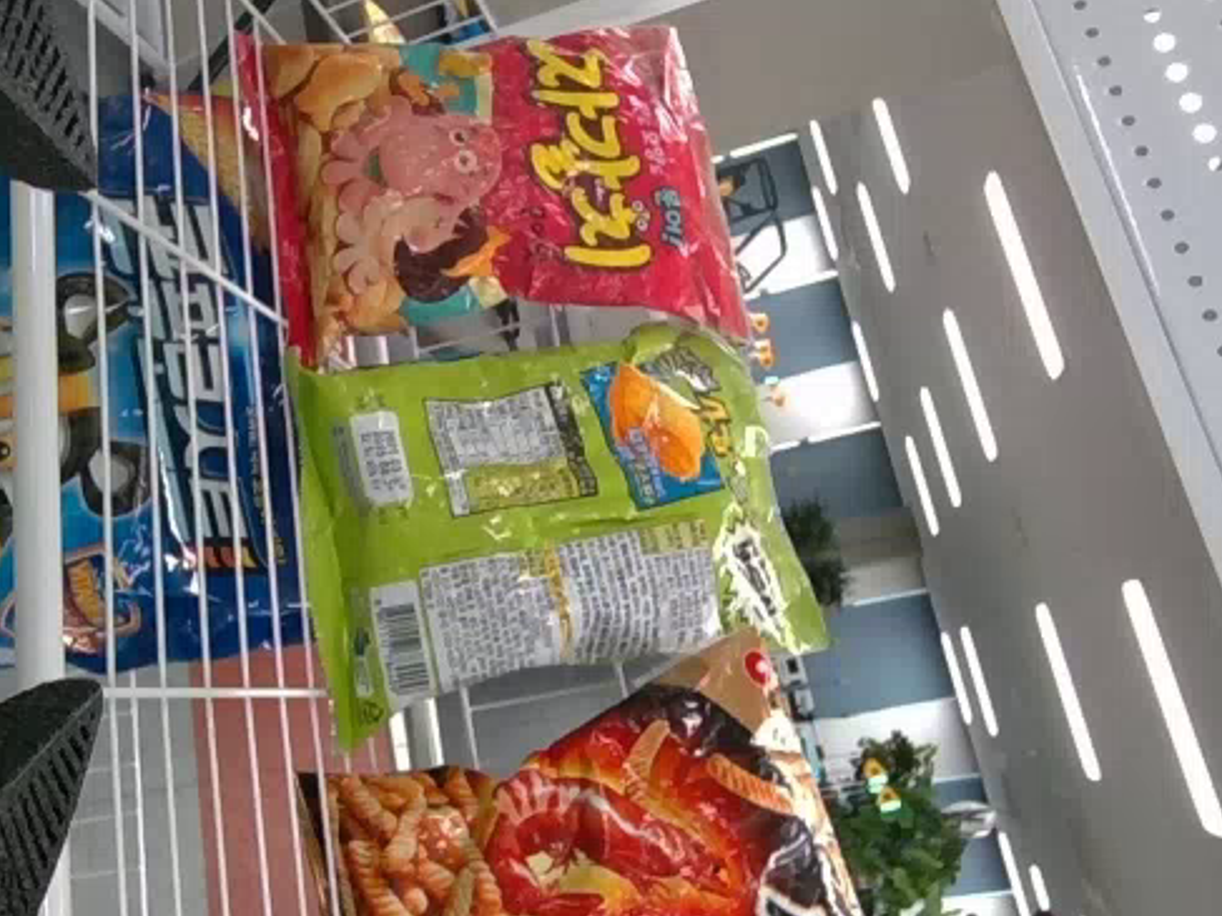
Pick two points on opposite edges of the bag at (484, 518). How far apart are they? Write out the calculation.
Physical size ~ 21.5 cm
Opposite edges: (306, 555), (765, 461)
Size in pixels = sqrt((765 - 306)**2 + (555 - 461)**2) = 469 px
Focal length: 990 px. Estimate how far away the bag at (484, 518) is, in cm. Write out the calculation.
Depth = focal length * physical size / size in pixels = 990 * 21.5 / 469 = 45.4 cm
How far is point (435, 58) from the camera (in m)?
0.466
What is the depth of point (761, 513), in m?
0.453
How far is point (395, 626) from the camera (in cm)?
39.4
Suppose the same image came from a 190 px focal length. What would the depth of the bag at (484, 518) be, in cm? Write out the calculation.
Depth = focal length * physical size / size in pixels = 190 * 21.5 / 469 = 8.7 cm
